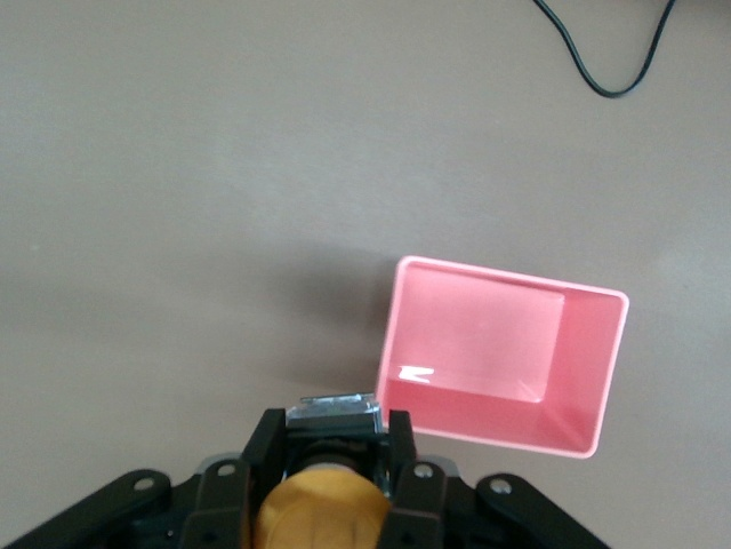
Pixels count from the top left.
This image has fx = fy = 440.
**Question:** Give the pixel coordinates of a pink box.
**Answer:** (501, 356)

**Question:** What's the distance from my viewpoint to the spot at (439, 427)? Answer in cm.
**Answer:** 28.7

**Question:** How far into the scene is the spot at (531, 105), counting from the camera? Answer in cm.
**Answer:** 32.6

